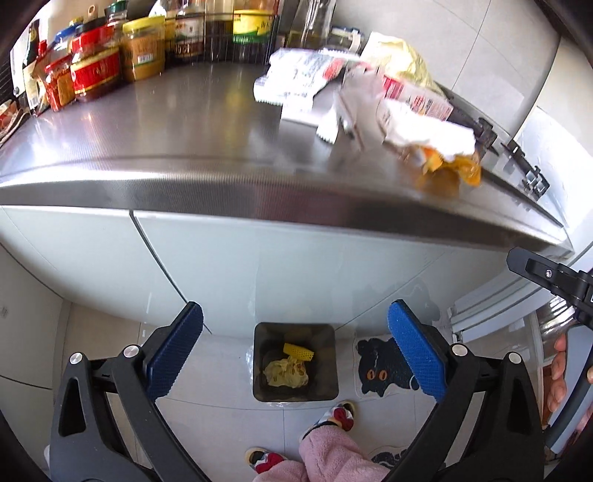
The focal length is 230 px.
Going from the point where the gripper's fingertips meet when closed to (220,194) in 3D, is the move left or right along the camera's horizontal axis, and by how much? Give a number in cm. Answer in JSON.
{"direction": "left", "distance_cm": 4.9}

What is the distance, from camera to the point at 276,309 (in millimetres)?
440

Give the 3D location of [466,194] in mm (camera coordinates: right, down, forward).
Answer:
(180, -47, 191)

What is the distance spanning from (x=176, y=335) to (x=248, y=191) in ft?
0.312

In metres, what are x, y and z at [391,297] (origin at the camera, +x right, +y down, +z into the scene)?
(0.190, 0.117, 0.419)

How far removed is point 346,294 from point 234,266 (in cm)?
20.1

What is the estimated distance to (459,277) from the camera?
370 millimetres

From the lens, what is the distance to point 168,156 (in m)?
0.134

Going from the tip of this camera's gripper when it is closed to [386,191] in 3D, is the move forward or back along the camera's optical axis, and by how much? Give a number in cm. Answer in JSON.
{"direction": "forward", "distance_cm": 2.5}

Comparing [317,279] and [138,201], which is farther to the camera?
[317,279]

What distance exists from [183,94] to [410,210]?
0.260 meters

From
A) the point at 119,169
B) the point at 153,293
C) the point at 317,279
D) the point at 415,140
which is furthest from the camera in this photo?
the point at 153,293

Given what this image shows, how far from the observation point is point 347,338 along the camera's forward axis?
2.829 ft

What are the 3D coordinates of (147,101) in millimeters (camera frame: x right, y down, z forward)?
(-170, -157, 183)

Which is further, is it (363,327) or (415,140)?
(363,327)

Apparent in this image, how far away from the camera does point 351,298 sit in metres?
0.395

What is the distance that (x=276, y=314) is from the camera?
18.43 inches

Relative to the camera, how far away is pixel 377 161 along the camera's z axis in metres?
0.177

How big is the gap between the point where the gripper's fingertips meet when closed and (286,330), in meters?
0.497

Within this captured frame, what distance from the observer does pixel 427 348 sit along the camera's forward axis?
0.065 m

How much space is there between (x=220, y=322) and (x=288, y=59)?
582 millimetres

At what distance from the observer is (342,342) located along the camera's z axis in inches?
34.42

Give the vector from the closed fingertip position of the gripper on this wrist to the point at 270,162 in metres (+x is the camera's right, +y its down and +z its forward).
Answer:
(-0.018, -0.086, 0.016)

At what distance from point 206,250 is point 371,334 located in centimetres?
83.9

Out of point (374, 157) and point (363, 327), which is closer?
point (374, 157)

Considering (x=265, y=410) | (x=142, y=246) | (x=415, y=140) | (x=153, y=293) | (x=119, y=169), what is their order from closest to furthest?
(x=119, y=169) → (x=415, y=140) → (x=142, y=246) → (x=153, y=293) → (x=265, y=410)

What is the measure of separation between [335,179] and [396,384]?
102.6 centimetres
